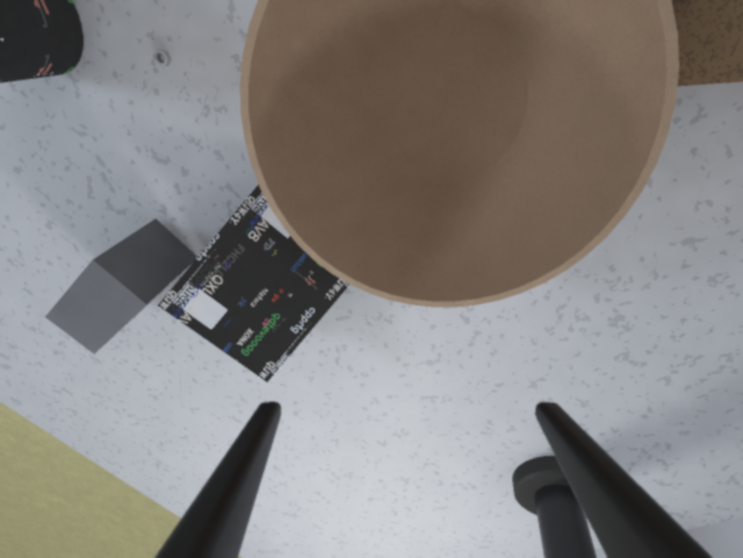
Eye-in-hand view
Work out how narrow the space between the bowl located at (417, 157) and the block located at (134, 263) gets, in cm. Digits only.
15.5
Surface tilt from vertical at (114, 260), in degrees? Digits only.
0
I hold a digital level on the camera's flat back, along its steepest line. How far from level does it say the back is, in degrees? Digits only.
33
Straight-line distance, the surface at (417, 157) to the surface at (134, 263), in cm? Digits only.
24.1
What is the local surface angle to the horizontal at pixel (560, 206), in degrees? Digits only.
69
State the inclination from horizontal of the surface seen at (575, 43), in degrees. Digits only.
54
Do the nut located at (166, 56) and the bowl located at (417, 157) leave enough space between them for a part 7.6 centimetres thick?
Yes.
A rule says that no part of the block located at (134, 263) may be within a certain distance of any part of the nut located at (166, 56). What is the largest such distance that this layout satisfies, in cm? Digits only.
13.2
